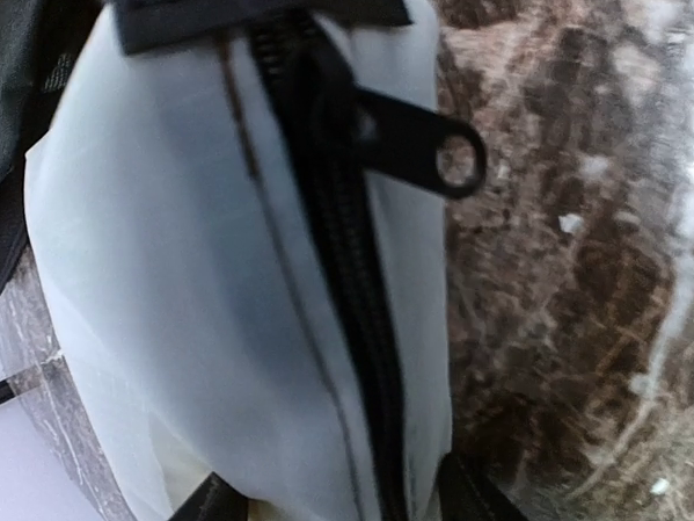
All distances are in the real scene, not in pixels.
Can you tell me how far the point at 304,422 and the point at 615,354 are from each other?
2.57 inches

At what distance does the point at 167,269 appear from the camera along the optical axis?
0.072 meters

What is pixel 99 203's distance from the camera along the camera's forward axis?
68mm

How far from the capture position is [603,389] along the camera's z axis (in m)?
0.069

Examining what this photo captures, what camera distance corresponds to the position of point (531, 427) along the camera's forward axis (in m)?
0.080

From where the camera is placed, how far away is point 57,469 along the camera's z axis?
1.513ft

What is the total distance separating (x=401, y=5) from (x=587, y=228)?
0.180ft

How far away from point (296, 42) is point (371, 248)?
0.039m

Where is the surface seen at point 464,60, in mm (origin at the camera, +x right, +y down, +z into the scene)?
(23, -38, 68)

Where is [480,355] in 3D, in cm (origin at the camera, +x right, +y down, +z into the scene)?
(2.9, 2.1, 8.2)

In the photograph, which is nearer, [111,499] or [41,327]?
[41,327]

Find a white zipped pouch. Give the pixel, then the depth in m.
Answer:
[184,280], 0.072 m

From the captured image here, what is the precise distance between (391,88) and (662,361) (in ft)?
0.252

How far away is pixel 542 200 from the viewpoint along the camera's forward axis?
6.8 centimetres

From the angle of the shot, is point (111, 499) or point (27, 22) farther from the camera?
point (111, 499)

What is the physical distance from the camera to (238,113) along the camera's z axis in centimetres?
6.4

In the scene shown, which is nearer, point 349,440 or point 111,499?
point 349,440

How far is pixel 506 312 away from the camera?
0.077m
